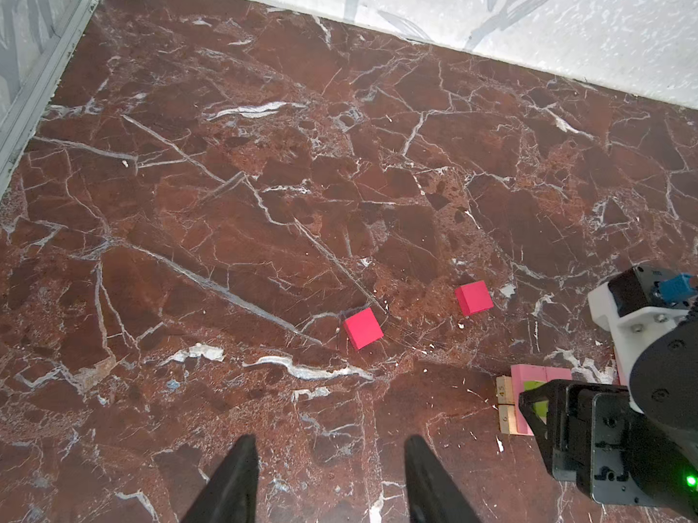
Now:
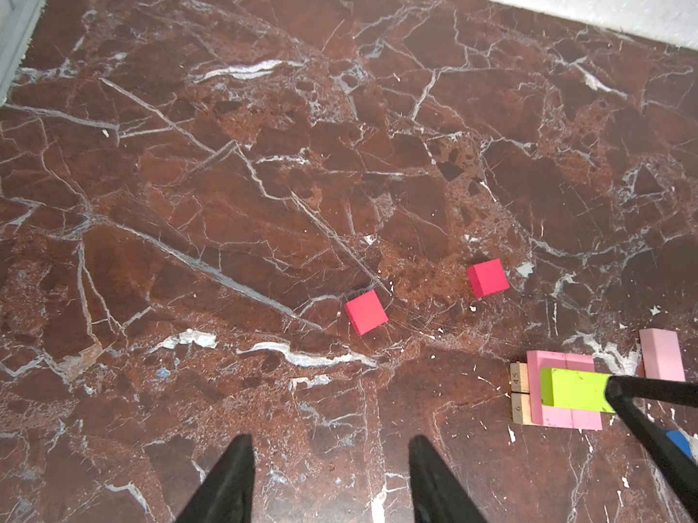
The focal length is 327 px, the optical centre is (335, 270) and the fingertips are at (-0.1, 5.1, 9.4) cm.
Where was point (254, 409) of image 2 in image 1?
[258, 420]
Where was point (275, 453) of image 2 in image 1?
[278, 462]
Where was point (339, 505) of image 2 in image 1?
[338, 513]
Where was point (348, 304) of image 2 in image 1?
[346, 321]
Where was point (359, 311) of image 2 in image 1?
[357, 327]
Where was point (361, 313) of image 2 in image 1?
[359, 329]
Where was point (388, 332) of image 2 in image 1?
[383, 347]
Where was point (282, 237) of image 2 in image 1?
[286, 259]
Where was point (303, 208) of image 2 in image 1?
[305, 233]
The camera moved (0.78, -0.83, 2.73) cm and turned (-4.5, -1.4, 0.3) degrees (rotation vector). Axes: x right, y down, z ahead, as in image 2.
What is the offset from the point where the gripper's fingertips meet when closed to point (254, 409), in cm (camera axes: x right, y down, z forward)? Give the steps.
Same point in image 1: (258, 420)
Lens distortion: small, but non-square pixels can throw off triangulation
Depth ≈ 27.9 cm
Right of the camera ≈ -6.9 cm
Down from the camera ≈ 11.1 cm
Offset = (right, down, depth) - fingertips = (-6.9, 11.1, 27.9) - (-0.1, 5.1, 9.4) = (-6.8, 6.0, 18.5) cm
Between the fingers? no
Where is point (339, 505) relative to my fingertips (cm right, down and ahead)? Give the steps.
Same point in image 1: (338, 513)
Lens distortion: small
With the camera's turn undone = (338, 513) rotated by (4.5, 1.4, -0.3) degrees = (347, 475)
Parallax in y = 475 - 505 = -30 px
Pixels from centre = 475 - 270 = 205 px
Depth = (focal length · move down - pixels from centre · move ahead) / parallax = (327 · (-0.83) - 205 · 2.73) / (-30) = (-271.41 - 559.65) / (-30) = -831.06 / (-30) = 27.7 cm
Right of the camera ≈ 0.3 cm
Down from the camera ≈ 18.7 cm
Offset = (right, down, depth) - fingertips = (0.3, 18.7, 27.7) - (-0.1, 5.1, 9.4) = (0.4, 13.6, 18.3) cm
Between the fingers? no
